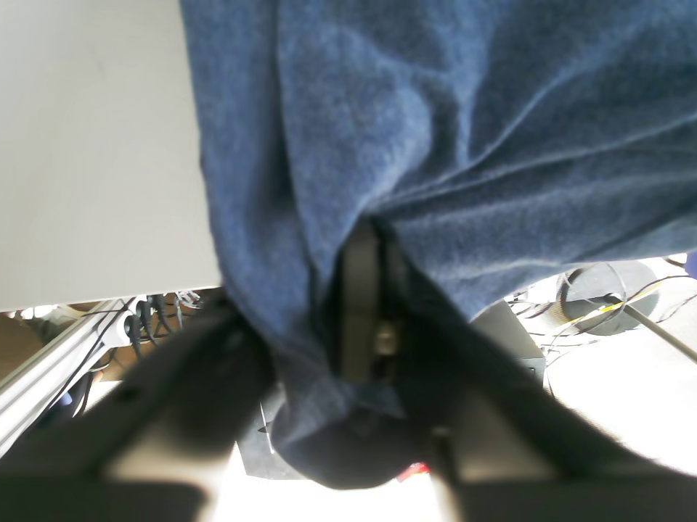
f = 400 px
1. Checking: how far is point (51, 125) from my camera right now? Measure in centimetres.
17.4
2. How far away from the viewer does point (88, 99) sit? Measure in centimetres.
16.8
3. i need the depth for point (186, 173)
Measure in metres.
0.178
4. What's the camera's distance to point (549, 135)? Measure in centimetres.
12.9
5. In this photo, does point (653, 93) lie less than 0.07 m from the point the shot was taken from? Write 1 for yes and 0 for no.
0
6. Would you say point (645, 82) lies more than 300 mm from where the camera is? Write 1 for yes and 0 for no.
0
